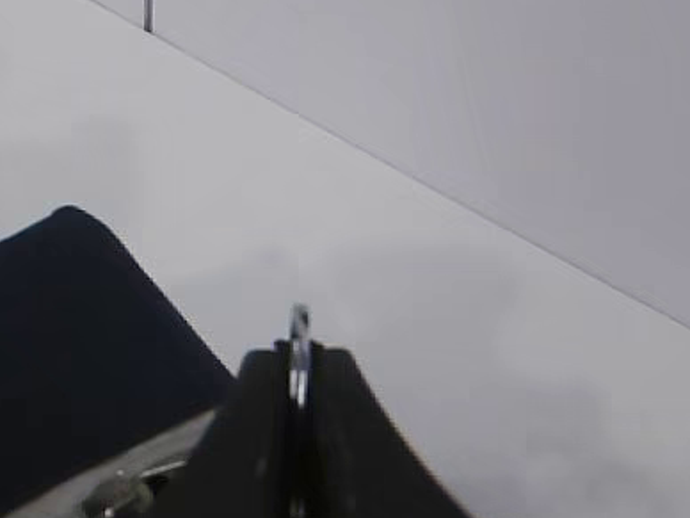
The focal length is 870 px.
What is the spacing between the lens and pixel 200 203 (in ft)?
1.614

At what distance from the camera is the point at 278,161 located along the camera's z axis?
0.527m

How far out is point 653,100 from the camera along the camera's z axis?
41.3cm

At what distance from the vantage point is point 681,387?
17.66 inches

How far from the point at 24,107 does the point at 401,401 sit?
296 mm

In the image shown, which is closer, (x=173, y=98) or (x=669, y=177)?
(x=669, y=177)

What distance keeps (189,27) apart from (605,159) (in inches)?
11.32

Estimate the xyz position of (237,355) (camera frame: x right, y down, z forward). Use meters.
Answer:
(-0.052, 0.047, 0.424)

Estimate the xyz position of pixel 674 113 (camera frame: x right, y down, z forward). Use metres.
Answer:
(0.152, -0.068, 0.411)

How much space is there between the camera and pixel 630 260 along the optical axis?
472 millimetres

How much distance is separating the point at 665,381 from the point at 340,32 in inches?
10.10

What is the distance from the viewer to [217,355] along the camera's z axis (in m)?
0.422

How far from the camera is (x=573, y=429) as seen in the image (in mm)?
422

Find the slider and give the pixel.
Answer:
(112,502)

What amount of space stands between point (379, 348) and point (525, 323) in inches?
3.21

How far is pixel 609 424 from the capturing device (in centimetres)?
42.7
